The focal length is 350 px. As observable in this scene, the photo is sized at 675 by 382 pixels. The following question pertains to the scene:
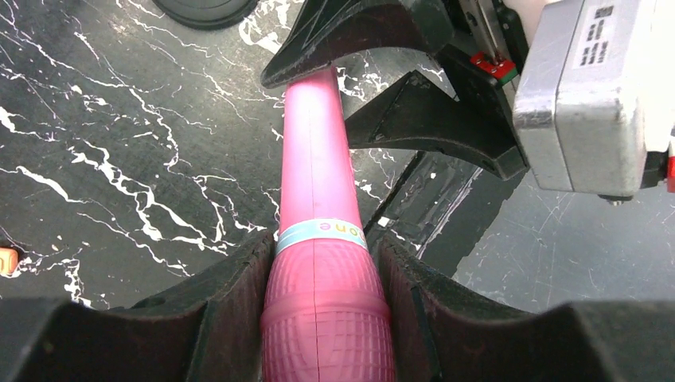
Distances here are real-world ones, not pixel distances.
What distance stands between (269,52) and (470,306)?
31.6 cm

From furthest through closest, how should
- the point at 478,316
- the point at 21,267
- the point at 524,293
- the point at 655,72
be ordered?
the point at 524,293
the point at 21,267
the point at 655,72
the point at 478,316

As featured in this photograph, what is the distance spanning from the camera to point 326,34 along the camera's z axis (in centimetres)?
15.9

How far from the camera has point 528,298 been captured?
435mm

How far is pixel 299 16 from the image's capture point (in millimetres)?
187

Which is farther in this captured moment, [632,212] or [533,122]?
[632,212]

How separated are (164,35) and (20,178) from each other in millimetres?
189

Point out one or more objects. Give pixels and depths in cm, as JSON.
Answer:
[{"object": "pink microphone", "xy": [314, 159], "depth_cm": 14.9}]

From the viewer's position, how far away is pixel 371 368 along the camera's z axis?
9.4 cm

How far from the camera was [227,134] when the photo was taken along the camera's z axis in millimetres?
337

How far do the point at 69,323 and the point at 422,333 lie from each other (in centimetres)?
6.6

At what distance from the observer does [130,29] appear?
1.000 feet

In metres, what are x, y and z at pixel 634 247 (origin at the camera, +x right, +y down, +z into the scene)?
(0.400, 0.070, 0.448)

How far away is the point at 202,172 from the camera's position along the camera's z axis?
1.118ft

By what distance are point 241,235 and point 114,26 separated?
224 millimetres

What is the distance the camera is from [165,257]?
0.352m

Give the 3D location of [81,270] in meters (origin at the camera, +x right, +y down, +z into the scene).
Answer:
(-0.250, 0.076, 0.341)

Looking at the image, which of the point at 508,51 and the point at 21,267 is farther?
the point at 21,267
